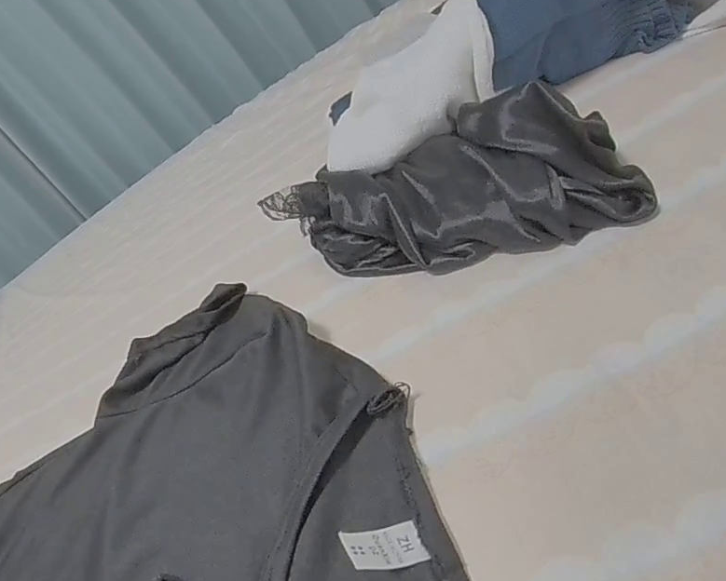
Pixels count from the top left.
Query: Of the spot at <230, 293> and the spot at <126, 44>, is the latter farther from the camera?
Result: Yes
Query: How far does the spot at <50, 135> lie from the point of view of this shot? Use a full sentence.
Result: In this image, the depth of the spot at <50, 135> is roughly 4.7 ft.
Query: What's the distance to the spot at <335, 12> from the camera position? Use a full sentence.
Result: The spot at <335, 12> appears at a camera distance of 4.9 ft.
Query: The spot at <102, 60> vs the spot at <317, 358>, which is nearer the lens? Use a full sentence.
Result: The nearer to the camera, of the spot at <102, 60> and the spot at <317, 358>, is the spot at <317, 358>.
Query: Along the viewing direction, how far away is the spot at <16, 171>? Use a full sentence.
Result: The scene depth at the spot at <16, 171> is 4.7 ft.
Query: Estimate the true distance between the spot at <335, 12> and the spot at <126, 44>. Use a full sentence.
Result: distance from the spot at <335, 12> to the spot at <126, 44> is roughly 2.2 ft
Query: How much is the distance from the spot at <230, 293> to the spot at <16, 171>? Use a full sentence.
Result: The direct distance between the spot at <230, 293> and the spot at <16, 171> works out to 5.2 ft.
